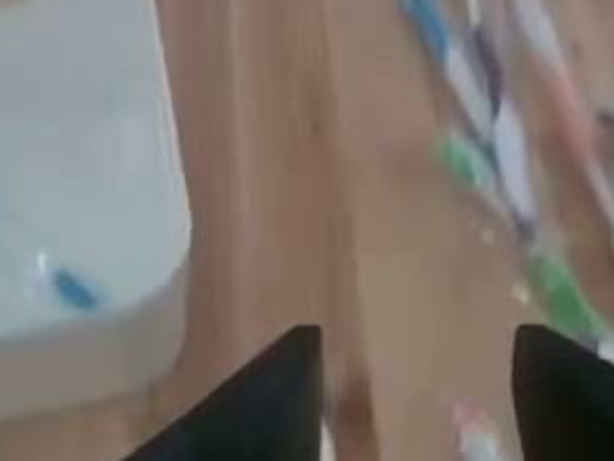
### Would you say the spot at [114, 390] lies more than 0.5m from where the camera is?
Nope.

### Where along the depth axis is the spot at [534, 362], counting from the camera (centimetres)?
Maybe 9.4cm.

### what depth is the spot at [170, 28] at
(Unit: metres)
Roughly 0.348m.

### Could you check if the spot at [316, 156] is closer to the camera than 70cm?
Yep.

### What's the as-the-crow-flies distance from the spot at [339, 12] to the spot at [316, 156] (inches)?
Close to 3.4in.

